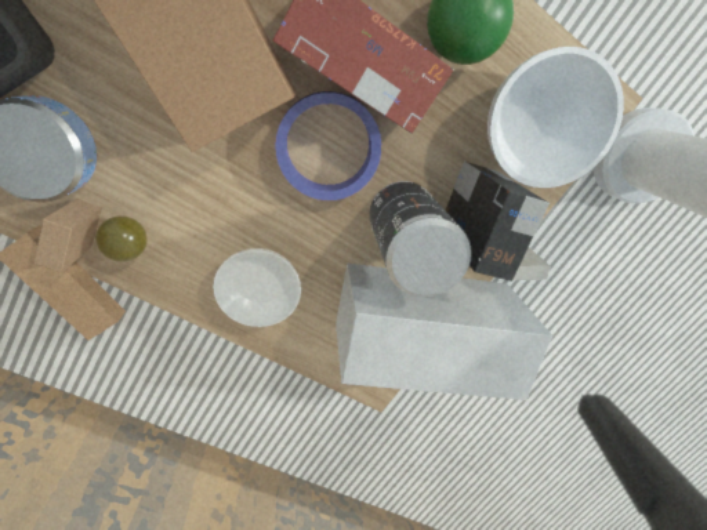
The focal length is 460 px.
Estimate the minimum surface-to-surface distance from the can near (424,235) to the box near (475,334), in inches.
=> 1.1 inches
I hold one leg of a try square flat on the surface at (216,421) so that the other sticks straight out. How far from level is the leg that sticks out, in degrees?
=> 90 deg
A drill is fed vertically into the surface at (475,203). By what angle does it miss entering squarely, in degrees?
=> 90 deg
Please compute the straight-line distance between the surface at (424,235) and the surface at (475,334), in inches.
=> 4.6 inches
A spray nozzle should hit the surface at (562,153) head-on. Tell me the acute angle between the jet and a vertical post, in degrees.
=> 60 deg
